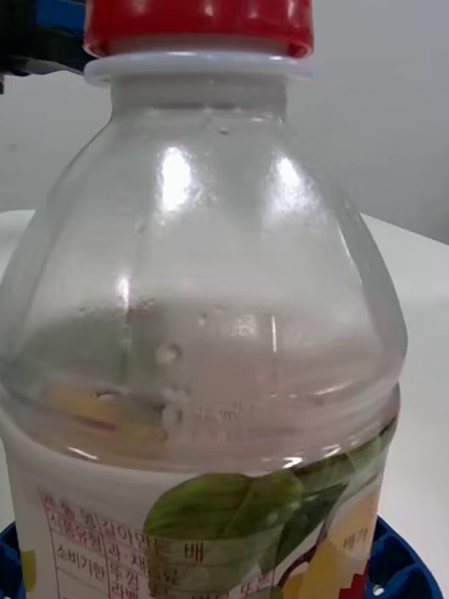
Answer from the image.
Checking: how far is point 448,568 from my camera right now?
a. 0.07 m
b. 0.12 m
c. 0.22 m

c.

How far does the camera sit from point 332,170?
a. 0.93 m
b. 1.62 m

b.

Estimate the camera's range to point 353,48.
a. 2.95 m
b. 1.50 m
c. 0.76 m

b.

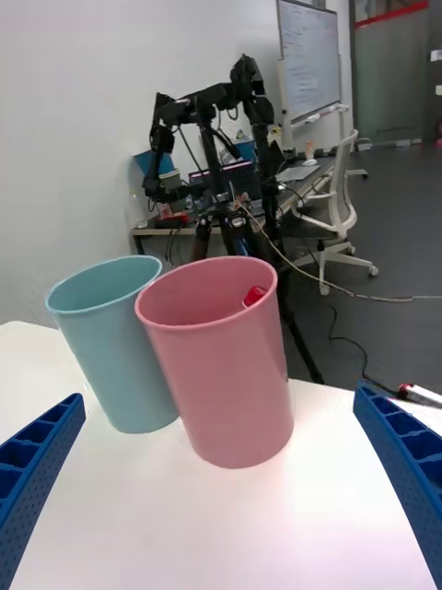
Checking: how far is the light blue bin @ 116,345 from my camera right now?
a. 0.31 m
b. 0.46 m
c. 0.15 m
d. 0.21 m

b.

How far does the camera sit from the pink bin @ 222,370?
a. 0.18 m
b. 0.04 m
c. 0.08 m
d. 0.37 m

d.

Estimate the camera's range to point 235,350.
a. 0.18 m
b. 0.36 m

b.

